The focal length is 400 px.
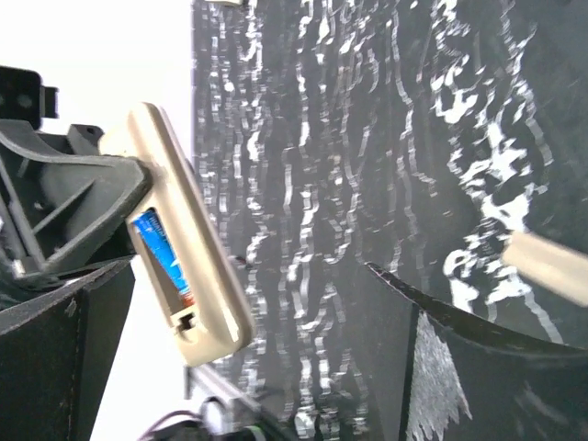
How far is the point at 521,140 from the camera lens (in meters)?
0.258

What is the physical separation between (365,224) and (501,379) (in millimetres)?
311

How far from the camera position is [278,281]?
49.8 cm

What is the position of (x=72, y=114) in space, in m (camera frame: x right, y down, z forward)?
(-0.394, -0.188, 0.676)

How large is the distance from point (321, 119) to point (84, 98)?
19.43 inches

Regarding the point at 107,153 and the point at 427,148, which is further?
the point at 427,148

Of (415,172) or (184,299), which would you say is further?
(415,172)

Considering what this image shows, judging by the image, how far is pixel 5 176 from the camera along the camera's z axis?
209 millimetres

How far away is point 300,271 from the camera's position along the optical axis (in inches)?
17.98

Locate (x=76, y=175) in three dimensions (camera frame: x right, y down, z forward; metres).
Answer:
(-0.114, -0.024, 0.200)

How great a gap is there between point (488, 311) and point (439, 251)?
2.11 inches

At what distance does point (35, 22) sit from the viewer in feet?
2.122

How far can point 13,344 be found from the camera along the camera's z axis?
73mm

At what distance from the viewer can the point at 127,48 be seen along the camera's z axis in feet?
2.397

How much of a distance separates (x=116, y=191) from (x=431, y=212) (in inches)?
8.96

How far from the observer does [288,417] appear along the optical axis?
475 mm

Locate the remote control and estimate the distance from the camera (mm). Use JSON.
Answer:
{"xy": [209, 267], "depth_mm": 178}

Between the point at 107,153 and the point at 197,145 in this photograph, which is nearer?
the point at 107,153
